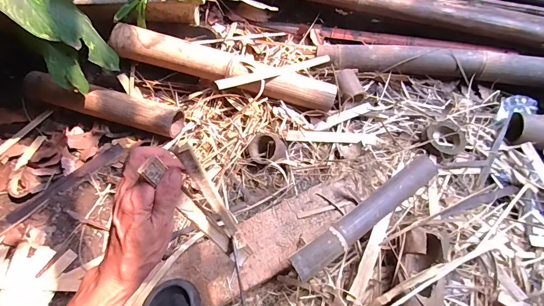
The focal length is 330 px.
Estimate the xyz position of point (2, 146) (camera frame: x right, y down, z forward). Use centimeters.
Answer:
(-69.3, -1.7, 84.1)

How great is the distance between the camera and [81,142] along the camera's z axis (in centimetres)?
83.3

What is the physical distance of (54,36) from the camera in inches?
25.19

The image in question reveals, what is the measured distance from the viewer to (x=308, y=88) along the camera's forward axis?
799 mm

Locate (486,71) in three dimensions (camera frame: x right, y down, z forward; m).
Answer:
(0.554, -0.210, 0.847)

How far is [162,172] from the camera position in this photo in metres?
0.315

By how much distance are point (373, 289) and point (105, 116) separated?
2.384 feet

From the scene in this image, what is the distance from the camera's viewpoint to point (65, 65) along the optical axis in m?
0.728

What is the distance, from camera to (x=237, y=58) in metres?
0.804

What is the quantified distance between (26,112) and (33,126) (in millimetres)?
50

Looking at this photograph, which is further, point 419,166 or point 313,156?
point 313,156

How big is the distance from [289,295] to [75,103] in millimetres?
718

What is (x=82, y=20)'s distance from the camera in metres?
0.705

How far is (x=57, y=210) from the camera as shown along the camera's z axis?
29.21 inches

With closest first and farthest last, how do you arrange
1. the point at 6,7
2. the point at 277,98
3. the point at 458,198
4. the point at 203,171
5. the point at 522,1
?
1. the point at 203,171
2. the point at 6,7
3. the point at 458,198
4. the point at 277,98
5. the point at 522,1

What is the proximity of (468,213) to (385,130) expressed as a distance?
0.258 meters

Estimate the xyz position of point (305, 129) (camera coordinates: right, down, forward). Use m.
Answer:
(0.084, -0.058, 0.815)

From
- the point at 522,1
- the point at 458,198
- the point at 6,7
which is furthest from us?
the point at 522,1

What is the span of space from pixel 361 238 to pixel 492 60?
595 millimetres

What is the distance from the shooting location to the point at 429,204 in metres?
0.690

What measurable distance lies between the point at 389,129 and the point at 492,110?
28.3 centimetres

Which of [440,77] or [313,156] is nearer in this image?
[313,156]
